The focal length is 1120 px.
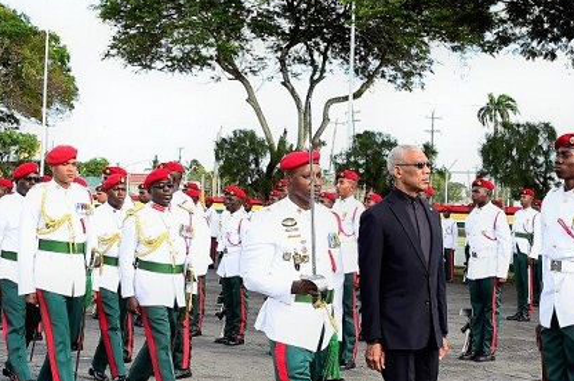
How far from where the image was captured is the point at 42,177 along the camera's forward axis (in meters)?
10.6

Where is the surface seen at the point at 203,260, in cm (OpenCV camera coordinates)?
(-99, 84, 1349)

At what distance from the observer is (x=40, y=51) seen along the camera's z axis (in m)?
52.5

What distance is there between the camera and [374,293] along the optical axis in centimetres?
651

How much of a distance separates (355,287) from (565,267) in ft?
24.3

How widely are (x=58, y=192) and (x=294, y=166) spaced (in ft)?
11.0

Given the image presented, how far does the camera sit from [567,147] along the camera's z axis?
7133 mm

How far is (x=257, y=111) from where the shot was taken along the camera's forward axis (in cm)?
3993

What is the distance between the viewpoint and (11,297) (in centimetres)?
1035

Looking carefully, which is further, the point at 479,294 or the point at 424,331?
the point at 479,294

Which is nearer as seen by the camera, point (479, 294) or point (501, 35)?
point (479, 294)

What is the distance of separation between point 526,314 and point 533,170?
7.33m

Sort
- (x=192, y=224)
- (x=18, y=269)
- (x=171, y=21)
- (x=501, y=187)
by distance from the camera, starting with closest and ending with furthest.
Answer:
1. (x=18, y=269)
2. (x=192, y=224)
3. (x=501, y=187)
4. (x=171, y=21)

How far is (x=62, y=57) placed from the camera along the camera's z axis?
5696 cm

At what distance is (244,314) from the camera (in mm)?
15533

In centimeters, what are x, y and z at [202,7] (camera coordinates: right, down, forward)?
(-278, -603, 3767)

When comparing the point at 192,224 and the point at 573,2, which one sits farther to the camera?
the point at 573,2

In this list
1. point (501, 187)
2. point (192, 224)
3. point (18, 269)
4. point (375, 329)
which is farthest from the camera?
point (501, 187)

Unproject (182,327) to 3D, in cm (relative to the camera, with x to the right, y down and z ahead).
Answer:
(-110, 146, 1197)

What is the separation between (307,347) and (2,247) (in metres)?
5.26

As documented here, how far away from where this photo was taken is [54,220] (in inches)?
373

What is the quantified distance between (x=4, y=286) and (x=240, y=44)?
2891 centimetres

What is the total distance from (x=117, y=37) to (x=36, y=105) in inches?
562
